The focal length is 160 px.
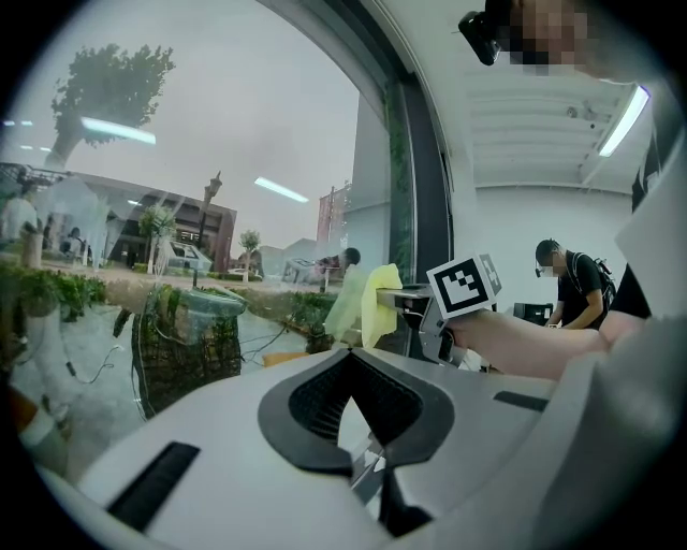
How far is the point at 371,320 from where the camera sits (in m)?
0.285

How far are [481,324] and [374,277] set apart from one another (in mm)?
184

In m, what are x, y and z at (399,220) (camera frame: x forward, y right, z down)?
(0.610, 0.217, -0.206)

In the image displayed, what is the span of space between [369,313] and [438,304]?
12.7cm

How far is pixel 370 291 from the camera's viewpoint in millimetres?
284

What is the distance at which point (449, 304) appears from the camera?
17.4cm

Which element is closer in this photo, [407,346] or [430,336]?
[430,336]

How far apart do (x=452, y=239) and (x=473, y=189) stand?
542 millimetres

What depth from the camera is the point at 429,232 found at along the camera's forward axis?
54.7cm

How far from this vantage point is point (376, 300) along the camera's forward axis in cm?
28.9

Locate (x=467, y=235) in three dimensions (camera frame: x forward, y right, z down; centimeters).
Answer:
(119.7, 106.4, -31.9)

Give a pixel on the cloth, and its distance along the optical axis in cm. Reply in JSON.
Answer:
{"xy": [379, 307], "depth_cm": 29.2}

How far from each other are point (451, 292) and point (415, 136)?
80.1 centimetres

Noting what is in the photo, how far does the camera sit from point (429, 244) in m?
0.543

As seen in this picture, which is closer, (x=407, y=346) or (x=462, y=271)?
(x=462, y=271)

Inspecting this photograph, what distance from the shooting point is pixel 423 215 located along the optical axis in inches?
22.04

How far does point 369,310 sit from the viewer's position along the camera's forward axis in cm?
28.2

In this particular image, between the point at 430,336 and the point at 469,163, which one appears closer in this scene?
the point at 430,336

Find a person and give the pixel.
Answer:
(574, 285)
